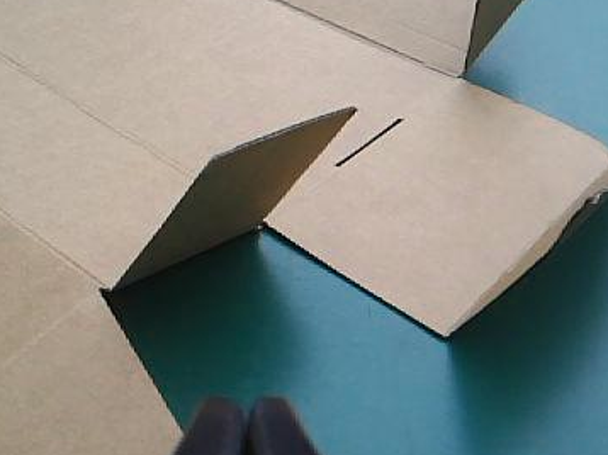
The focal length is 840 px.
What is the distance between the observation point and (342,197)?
0.426 m

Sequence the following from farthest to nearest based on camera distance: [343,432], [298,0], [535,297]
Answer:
[298,0] → [535,297] → [343,432]

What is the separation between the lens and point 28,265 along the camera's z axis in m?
0.364

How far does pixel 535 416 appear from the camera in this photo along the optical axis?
33.9 centimetres

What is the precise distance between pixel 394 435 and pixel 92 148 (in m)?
0.219

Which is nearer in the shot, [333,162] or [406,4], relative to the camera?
[333,162]

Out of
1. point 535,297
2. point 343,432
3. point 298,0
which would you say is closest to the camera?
point 343,432

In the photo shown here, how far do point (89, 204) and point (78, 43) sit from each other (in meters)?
0.153

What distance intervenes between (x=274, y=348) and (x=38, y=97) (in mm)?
216

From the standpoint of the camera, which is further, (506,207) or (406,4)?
(406,4)

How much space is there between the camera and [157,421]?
1.024ft

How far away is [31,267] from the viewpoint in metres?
0.363

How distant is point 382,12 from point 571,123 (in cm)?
15.1

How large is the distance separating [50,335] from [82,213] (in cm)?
7.8

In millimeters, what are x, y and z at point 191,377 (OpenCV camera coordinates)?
(-45, 60, 330)

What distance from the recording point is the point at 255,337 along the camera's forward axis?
35.1 cm

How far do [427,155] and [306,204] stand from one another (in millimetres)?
83

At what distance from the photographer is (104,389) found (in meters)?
0.320

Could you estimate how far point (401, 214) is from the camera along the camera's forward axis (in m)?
0.422

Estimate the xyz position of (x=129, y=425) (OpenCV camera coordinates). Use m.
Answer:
(-0.065, 0.074, 0.309)

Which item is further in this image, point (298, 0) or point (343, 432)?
point (298, 0)

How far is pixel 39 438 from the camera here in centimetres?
29.9

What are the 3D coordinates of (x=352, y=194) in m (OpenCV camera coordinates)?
(0.024, -0.017, 0.429)
